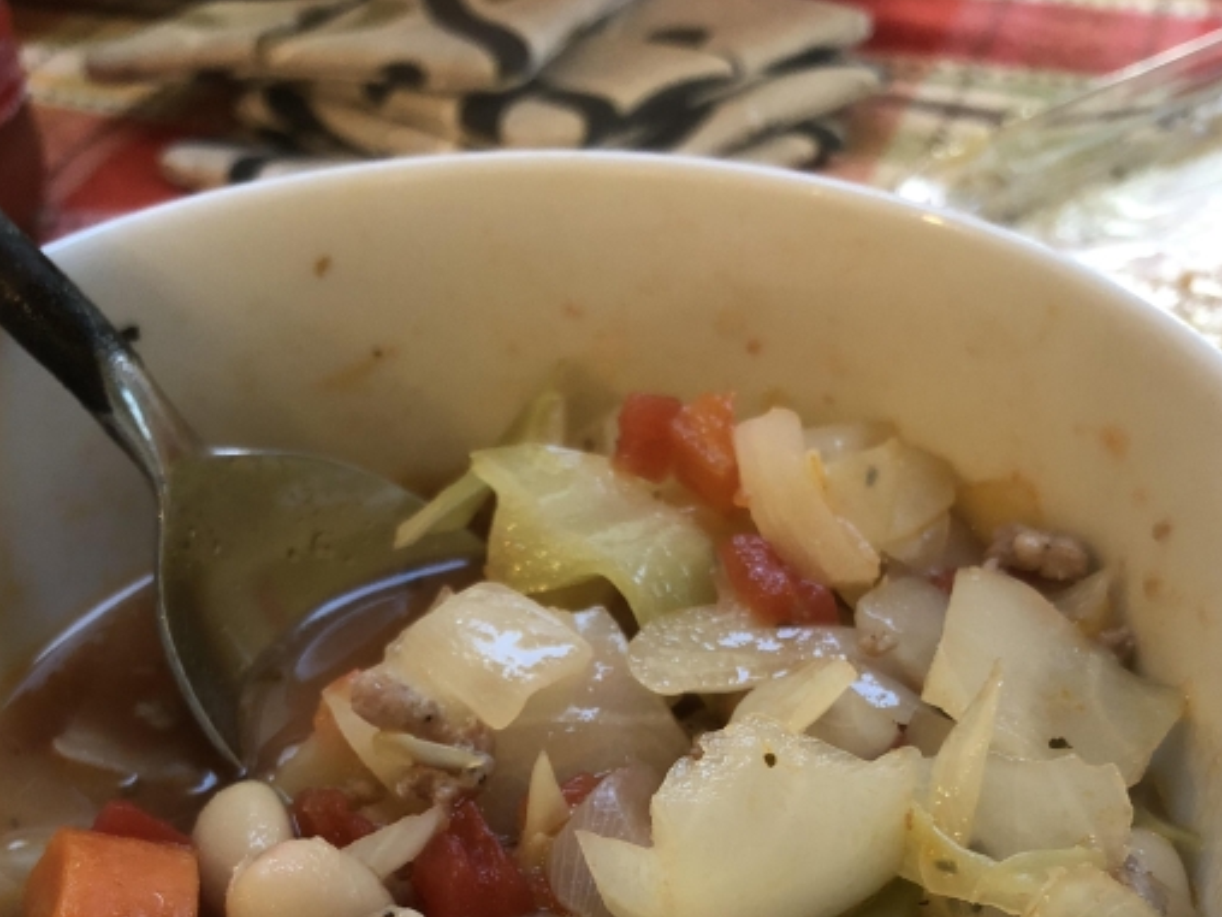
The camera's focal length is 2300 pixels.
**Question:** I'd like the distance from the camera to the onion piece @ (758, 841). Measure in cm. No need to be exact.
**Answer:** 24 centimetres

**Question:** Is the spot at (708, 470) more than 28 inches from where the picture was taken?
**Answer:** nope

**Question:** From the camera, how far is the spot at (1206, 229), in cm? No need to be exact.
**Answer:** 37 centimetres

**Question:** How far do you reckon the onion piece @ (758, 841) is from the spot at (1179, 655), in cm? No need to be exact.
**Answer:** 6 centimetres

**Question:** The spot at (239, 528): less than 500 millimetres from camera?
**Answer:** yep

